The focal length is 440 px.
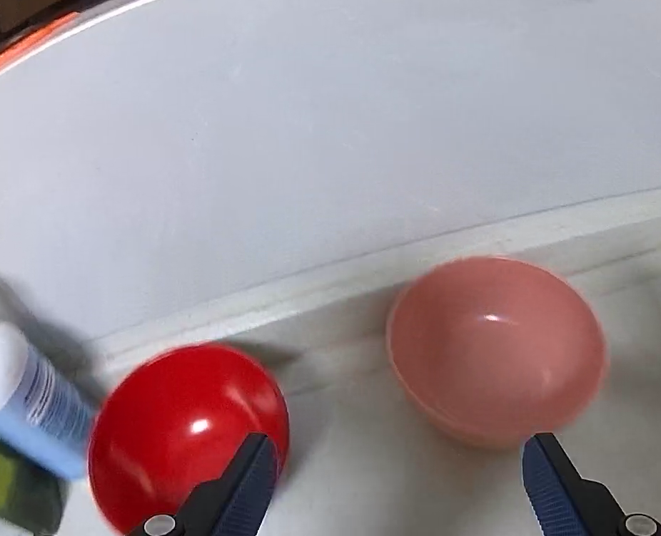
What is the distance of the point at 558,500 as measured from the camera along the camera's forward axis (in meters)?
0.074

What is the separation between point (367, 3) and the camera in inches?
6.58

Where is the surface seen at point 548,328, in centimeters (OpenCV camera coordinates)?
(13.2, 3.5, 24.2)

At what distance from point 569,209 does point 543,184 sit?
0.037m

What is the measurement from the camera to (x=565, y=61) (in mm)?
199

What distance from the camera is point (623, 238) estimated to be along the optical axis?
29.0 cm

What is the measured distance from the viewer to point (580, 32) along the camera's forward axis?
0.187 metres

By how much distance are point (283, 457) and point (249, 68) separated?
6.84 inches

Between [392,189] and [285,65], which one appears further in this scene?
[392,189]

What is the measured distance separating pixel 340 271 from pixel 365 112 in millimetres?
102

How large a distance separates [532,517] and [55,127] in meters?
0.308

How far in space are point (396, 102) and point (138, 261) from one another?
0.519 ft

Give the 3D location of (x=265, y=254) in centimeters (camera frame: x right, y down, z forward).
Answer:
(-3.7, -0.8, 24.9)

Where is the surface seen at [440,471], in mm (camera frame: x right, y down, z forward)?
(59, 112, 218)

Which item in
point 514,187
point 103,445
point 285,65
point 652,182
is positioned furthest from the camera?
point 652,182

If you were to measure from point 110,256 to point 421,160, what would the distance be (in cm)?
17.6

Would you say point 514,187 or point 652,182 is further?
point 652,182

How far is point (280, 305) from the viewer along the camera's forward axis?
26.8 centimetres

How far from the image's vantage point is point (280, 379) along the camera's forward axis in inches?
11.02

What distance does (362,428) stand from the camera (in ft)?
0.808

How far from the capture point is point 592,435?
0.696 ft

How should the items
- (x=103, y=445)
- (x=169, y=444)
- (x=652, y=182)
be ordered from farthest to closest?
(x=652, y=182)
(x=169, y=444)
(x=103, y=445)

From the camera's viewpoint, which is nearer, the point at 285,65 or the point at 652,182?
the point at 285,65
